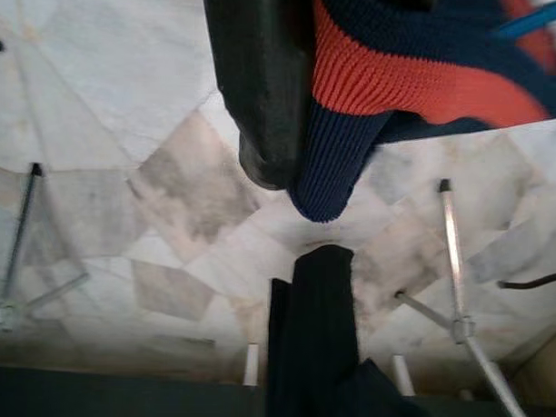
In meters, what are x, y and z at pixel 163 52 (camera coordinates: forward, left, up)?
(0.775, 0.242, 0.331)

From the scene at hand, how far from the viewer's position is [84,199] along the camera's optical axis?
100.5 cm

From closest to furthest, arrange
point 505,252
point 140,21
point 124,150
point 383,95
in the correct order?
point 383,95 → point 140,21 → point 124,150 → point 505,252

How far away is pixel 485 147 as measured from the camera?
34.83 inches

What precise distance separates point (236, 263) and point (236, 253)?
0.143ft

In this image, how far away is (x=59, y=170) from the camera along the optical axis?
0.950m

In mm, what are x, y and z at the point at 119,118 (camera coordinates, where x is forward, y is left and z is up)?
(863, 375, 212)

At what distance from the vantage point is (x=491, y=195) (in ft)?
3.162

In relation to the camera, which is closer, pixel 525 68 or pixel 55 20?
pixel 525 68

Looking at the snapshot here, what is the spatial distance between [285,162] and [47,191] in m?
1.113

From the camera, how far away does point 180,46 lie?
76.9cm

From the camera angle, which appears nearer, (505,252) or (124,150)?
(124,150)

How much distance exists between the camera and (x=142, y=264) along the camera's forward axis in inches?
45.72

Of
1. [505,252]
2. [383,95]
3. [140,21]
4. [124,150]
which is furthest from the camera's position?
[505,252]

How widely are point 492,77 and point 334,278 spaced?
2.452 feet

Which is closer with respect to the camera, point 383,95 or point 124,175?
point 383,95

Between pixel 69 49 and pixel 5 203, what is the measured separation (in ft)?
1.674

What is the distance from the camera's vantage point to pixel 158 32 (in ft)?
2.470

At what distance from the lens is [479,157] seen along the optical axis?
35.39 inches

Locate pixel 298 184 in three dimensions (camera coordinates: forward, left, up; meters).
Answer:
(0.079, -0.004, 0.005)

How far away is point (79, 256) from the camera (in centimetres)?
114.2

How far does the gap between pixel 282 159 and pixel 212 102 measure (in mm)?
812

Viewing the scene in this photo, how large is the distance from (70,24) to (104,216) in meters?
0.499
